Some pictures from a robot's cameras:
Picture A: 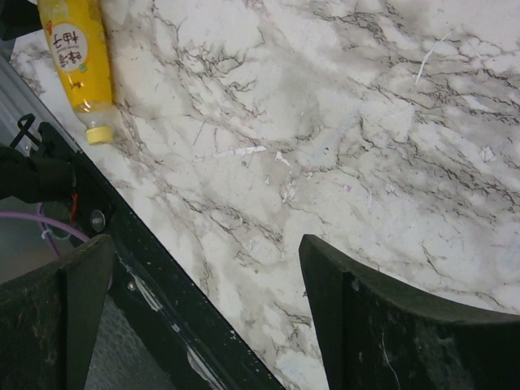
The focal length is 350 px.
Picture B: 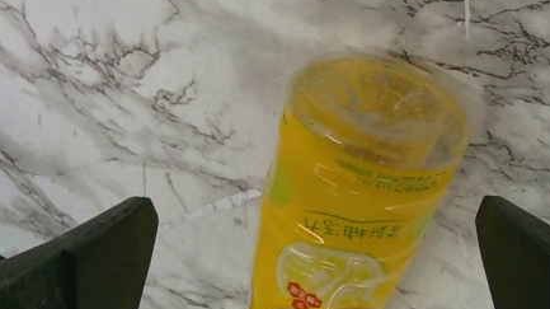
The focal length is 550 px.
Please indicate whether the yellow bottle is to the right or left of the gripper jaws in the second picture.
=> right
